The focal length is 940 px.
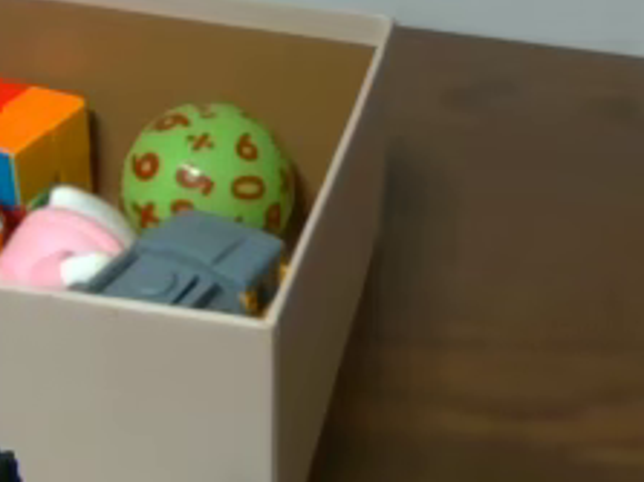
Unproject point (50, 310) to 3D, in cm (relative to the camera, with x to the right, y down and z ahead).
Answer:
(-5.6, 1.4, 21.0)

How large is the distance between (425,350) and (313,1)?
1.000 ft

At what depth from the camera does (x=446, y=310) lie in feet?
1.226

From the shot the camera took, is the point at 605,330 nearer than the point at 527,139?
Yes

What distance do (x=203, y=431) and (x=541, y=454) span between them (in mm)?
137

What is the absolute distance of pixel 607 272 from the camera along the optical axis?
0.396 m

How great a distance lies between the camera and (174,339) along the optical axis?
20.7 centimetres

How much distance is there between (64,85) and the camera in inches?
15.60

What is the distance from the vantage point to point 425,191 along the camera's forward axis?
44.3 cm

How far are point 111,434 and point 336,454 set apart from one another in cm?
10.2

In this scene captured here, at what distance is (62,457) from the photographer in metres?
0.239

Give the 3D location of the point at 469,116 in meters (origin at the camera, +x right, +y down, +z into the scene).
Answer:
(0.082, -0.068, 0.504)

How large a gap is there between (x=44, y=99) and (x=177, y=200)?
8.7 cm

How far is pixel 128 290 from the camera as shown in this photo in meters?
0.264

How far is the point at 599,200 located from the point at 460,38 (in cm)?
18.9

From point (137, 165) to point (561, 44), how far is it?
1.070 ft

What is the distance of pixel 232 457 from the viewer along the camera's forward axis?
0.748ft

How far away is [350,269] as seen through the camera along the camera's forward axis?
1.054 ft

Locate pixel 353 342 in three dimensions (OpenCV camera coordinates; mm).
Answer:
(13, 38, 357)
